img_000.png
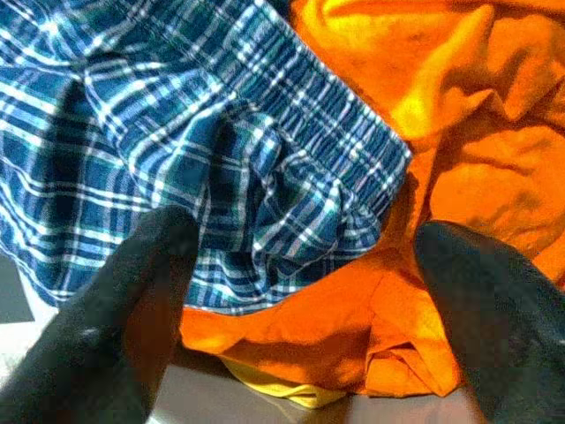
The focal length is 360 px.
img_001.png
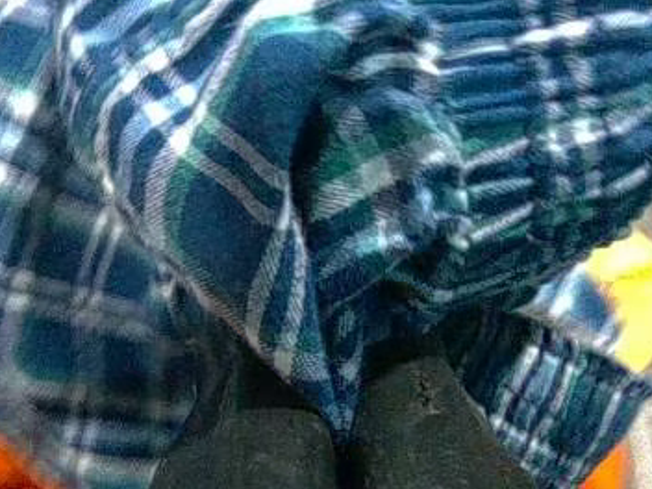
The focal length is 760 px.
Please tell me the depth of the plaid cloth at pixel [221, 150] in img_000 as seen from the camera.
12.7 cm
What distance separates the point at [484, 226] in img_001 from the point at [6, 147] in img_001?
7.1 cm
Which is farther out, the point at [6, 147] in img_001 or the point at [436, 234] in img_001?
the point at [6, 147] in img_001
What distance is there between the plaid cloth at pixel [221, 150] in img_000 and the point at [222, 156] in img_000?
0.2 cm
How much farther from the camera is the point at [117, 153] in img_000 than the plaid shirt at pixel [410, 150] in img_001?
5.3 cm
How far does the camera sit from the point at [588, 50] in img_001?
8.5 cm
